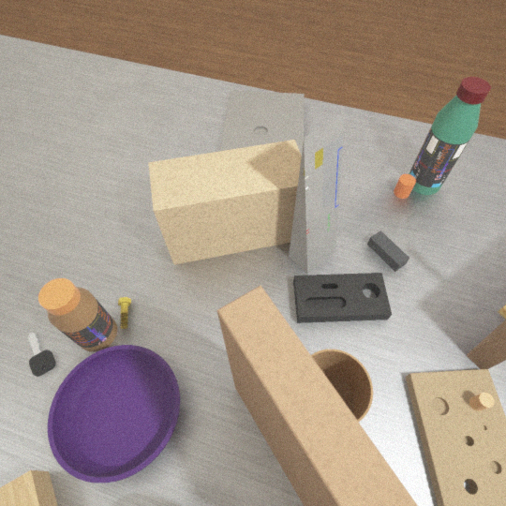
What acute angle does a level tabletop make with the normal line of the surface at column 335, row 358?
0°

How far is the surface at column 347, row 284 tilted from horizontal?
0°

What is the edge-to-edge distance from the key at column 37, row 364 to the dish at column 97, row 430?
36 millimetres

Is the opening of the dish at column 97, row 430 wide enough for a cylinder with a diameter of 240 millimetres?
No

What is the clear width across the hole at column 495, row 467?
10 millimetres

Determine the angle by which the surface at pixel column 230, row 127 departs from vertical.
90°

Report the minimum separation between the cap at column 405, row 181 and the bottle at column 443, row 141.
6 millimetres

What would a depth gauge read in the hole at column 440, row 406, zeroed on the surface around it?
5 millimetres

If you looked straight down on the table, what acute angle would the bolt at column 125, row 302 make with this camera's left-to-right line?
81°

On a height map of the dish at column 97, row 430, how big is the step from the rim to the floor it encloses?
21 millimetres

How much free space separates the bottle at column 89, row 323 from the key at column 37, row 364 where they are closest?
27 millimetres

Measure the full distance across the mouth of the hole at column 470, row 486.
12 millimetres

